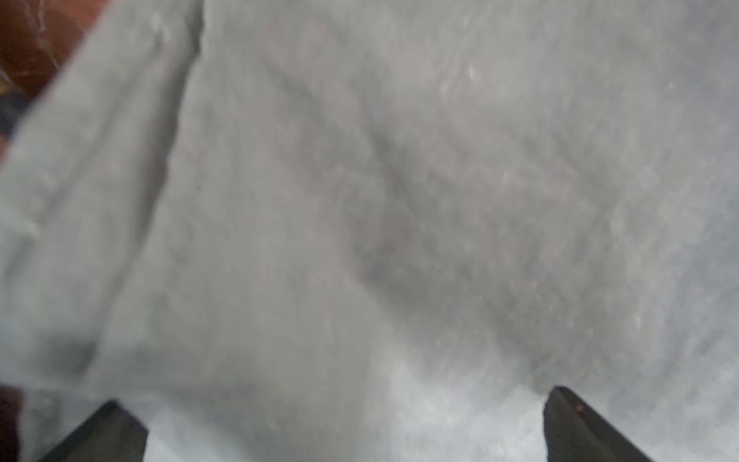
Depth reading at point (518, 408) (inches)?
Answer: 4.5 inches.
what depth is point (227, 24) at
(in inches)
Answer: Somewhere near 3.3 inches.
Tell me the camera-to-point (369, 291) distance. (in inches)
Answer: Approximately 4.1 inches.
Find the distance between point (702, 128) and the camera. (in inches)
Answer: Approximately 3.7 inches.
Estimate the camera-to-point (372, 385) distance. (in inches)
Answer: Around 4.4 inches.
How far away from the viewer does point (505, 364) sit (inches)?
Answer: That's 4.4 inches.
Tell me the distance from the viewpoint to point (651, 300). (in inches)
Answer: I'd estimate 4.2 inches.
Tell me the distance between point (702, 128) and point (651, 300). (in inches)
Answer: approx 1.5 inches
